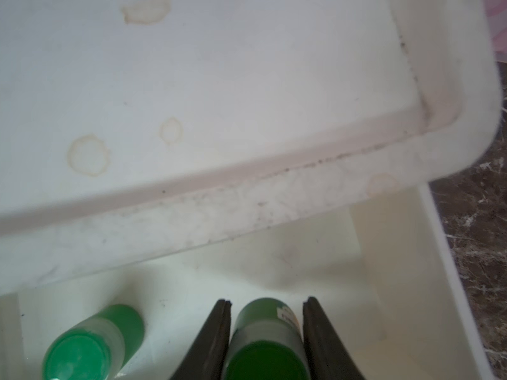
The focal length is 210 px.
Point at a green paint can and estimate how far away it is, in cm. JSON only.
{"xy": [266, 354], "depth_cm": 6.5}
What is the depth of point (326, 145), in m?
0.079
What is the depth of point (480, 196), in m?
0.330
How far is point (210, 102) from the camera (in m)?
0.080
